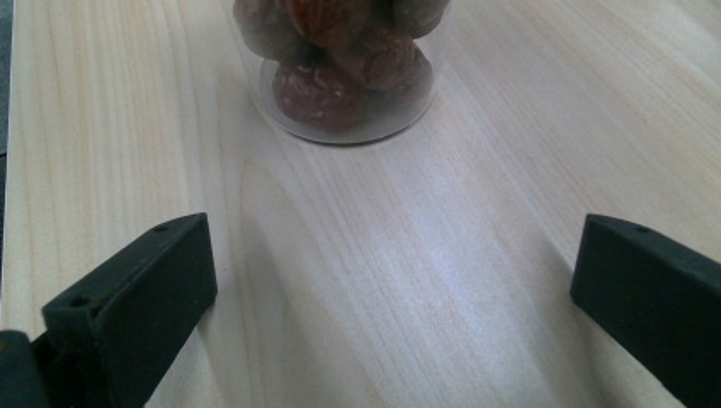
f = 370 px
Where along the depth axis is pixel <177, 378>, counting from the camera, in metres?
0.087 m.
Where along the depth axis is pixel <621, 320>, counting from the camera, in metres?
0.074 m.
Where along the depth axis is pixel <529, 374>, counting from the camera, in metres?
0.087 m.
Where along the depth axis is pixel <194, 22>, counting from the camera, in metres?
0.144 m.
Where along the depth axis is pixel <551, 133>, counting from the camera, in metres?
0.119 m.
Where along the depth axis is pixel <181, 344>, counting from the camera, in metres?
0.072 m.
